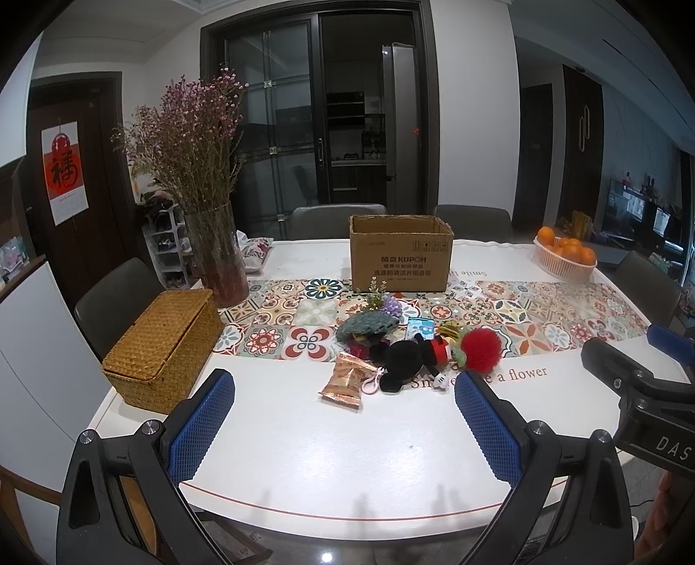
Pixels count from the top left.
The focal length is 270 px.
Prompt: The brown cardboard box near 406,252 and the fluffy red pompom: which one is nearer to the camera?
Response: the fluffy red pompom

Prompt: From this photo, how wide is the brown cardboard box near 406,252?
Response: 0.229 meters

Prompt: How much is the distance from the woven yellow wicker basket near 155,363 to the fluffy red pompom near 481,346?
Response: 0.519 meters

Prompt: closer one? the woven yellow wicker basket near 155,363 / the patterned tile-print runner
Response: the woven yellow wicker basket

